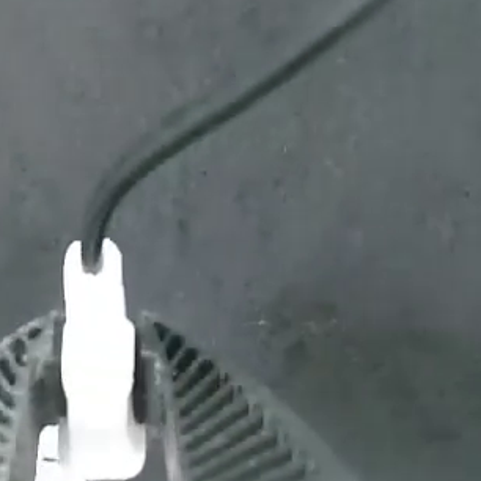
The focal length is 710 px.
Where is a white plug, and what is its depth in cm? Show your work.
Pixel: (102, 442)
Endpoints: (102, 247), (102, 480)
Apparent size = 480 - 247 = 233 px
Real size ≈ 4.1 cm
Depth = focal length × real size / apparent size = 710 × 4.1 / 233 = 12.5 cm
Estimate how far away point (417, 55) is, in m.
0.190
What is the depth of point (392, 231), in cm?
18.4
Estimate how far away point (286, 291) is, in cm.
18.3
